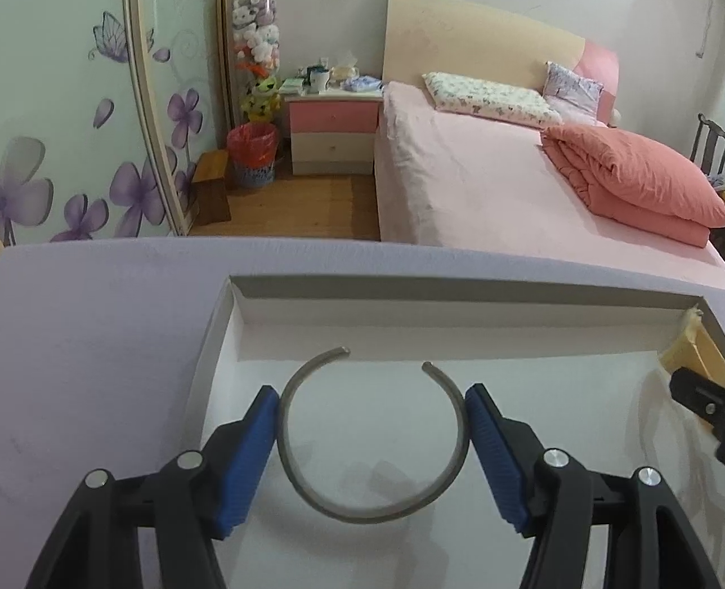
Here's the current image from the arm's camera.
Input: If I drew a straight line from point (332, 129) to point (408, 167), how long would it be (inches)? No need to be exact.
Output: 31
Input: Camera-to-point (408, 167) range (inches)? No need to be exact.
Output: 39
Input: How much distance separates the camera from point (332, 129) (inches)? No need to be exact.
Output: 62
